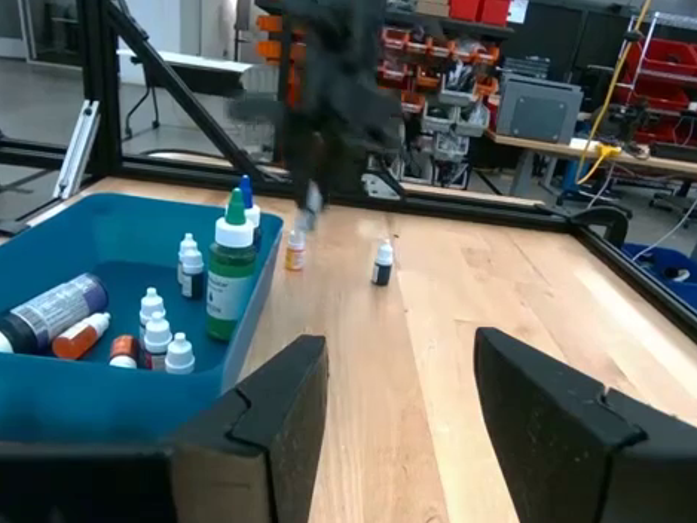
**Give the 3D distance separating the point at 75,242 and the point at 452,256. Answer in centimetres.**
around 41 cm

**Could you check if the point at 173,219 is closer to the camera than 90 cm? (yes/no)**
yes

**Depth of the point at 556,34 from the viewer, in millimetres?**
around 3469 mm

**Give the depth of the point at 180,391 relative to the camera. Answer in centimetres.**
around 24 cm

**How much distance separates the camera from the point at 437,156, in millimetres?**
around 2313 mm

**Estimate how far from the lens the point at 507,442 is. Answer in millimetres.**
around 88 mm

